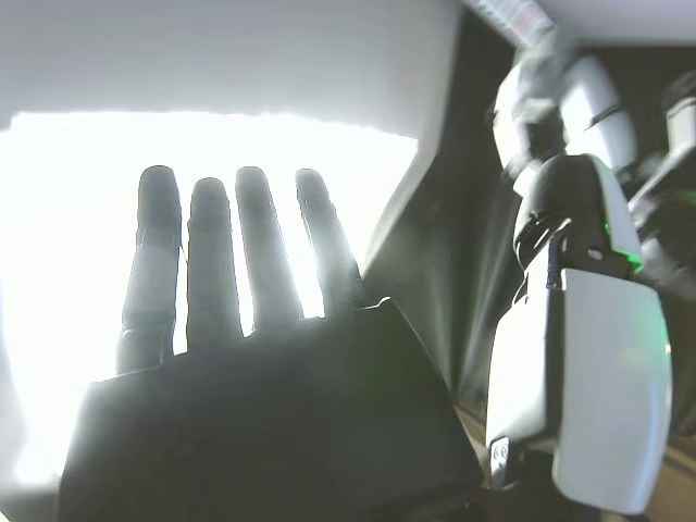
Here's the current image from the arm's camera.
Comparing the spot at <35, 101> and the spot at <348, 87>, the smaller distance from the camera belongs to the spot at <35, 101>.
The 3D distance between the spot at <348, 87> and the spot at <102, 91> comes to 27.7 centimeters.
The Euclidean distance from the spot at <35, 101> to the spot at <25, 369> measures 31.4 centimeters.
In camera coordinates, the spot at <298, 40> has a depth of 36.7 centimeters.
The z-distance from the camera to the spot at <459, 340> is 96.8 centimeters.
